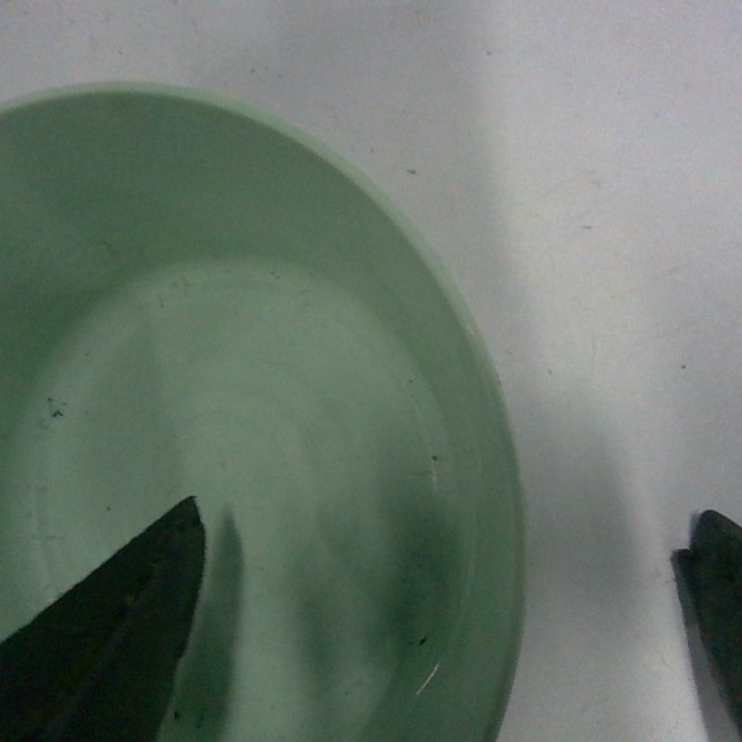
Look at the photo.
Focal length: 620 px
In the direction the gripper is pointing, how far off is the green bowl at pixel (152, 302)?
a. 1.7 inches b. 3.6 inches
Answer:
a
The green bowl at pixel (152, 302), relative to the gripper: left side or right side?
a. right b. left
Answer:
b
